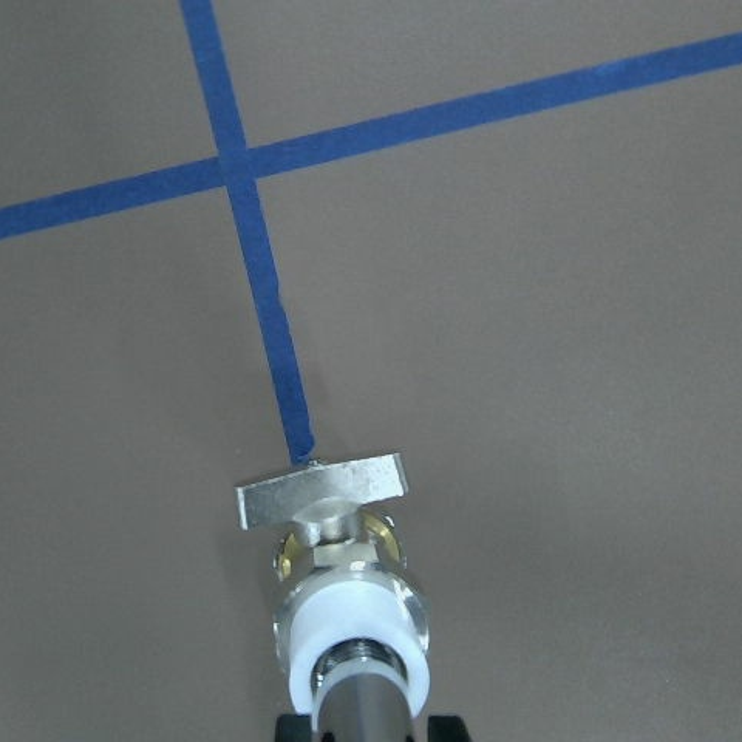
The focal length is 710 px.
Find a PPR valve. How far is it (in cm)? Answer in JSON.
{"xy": [347, 594], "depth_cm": 18.4}
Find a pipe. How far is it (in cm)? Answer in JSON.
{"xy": [357, 701], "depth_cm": 15.7}
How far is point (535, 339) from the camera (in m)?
0.246
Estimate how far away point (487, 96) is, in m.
0.233
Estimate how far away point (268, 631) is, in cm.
26.5
